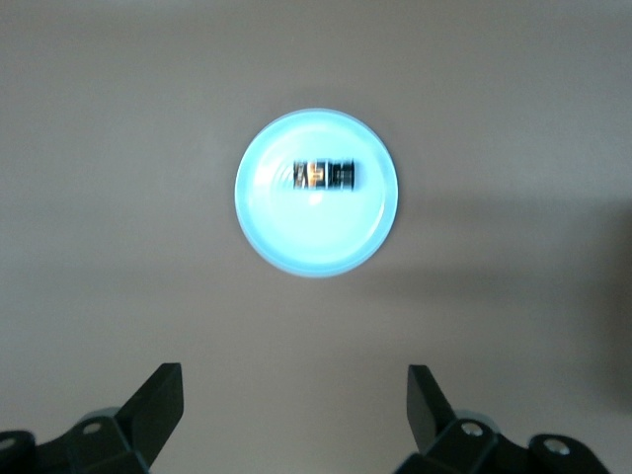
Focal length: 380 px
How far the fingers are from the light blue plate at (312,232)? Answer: 29.4 cm away.
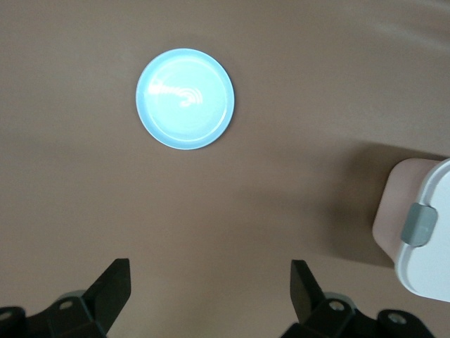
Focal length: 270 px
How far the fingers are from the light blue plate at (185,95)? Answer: 41.9 cm away.
